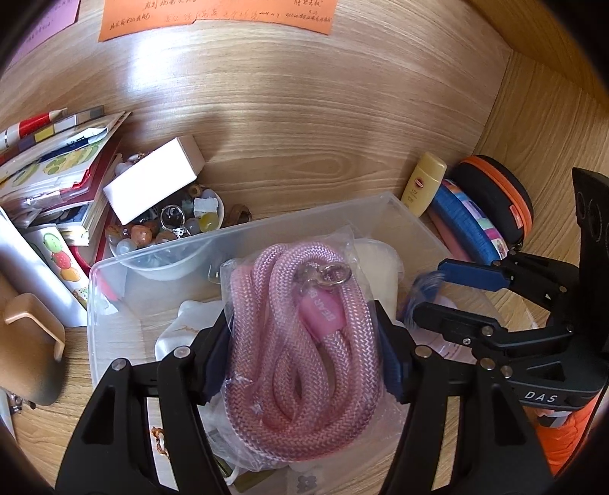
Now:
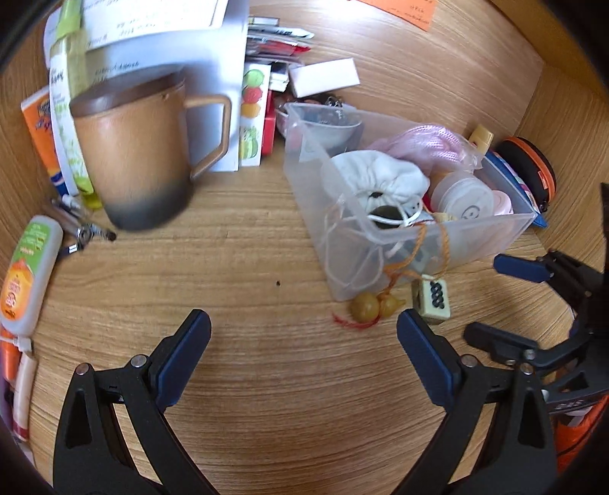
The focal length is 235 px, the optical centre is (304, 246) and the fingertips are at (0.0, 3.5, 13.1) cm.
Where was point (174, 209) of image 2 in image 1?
[59, 386]
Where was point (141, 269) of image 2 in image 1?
[59, 440]
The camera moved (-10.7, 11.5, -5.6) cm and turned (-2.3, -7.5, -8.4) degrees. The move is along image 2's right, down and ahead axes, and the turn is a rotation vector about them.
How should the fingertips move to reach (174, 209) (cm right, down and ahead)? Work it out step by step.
In image 1: (59, 386)
Lens distortion: too large to triangulate
Estimated depth ≈ 16.4 cm
Right of the camera ≈ -10.2 cm
Down from the camera ≈ -2.9 cm
Offset = (right, down, depth) - fingertips = (-10.2, -2.9, 16.4) - (0.0, 3.5, 13.1) = (-10.2, -6.4, 3.3) cm
Between the fingers? no
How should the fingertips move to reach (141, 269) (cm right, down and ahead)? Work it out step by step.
In image 1: (59, 440)
Lens distortion: too large to triangulate
Estimated depth ≈ 13.7 cm
Right of the camera ≈ -11.6 cm
Down from the camera ≈ 1.6 cm
Offset = (right, down, depth) - fingertips = (-11.6, 1.6, 13.7) - (0.0, 3.5, 13.1) = (-11.6, -1.9, 0.6) cm
Between the fingers? no
